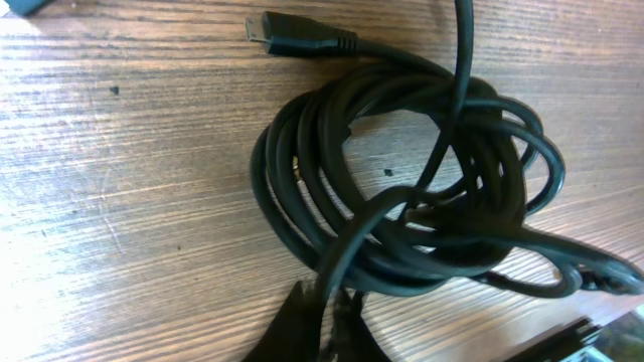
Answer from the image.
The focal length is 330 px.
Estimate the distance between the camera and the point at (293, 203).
11.8 cm, roughly.

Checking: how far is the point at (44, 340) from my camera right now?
I'd say 13.9 cm.

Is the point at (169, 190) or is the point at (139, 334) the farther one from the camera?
The point at (139, 334) is the more distant one.

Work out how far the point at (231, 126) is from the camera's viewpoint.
It's about 13.4 cm away.

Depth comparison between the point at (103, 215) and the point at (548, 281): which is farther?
My answer is the point at (548, 281).

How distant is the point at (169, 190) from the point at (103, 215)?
Around 2.6 cm.

